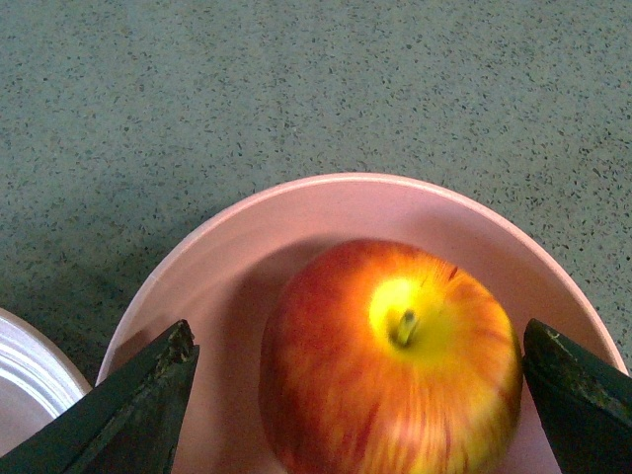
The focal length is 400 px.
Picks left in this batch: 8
Q: At what distance from the camera does pixel (427, 362) appear?
A: 0.09 m.
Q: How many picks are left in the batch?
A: There are 8 picks left.
Q: Depth ordering question: pixel (333, 418) in front of the bowl near (238, 257) relative to the camera?
A: Yes.
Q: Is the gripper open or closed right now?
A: The gripper is open.
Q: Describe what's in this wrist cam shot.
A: A red and yellow apple-like fruit sits in a pink dish on a speckled grey surface, with a gripper finger on either side and the edge of another pale dish at the lower left.
Q: Taking depth into account, what's the distance between the apple near (390, 360) and the bowl near (238, 257)?
A: 0.06 m.
Q: Would the apple near (390, 360) be farther from the viewpoint than pixel (98, 152)?
A: No.
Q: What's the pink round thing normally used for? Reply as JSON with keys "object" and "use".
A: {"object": "pink dish", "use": "holding or serving food"}
